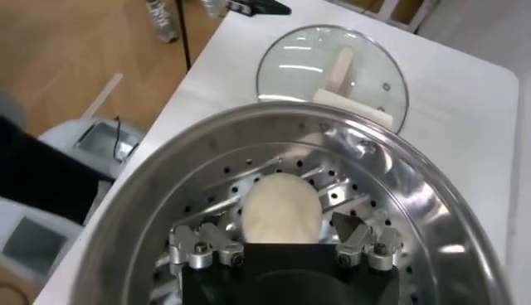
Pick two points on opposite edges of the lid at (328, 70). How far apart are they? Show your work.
Physical size: about 26.8 cm
Edge pixels: (264, 56), (406, 88)
Apparent size = sqrt((406 - 264)^2 + (88 - 56)^2) = 146 px
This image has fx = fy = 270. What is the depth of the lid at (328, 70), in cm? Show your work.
Depth = focal length * physical size / apparent size = 270 * 26.8 / 146 = 49.6 cm
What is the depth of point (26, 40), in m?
1.471
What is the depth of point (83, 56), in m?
1.448
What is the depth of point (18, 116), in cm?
64.5
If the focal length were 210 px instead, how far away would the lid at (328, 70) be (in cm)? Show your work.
Depth = focal length * physical size / apparent size = 210 * 26.8 / 146 = 38.5 cm
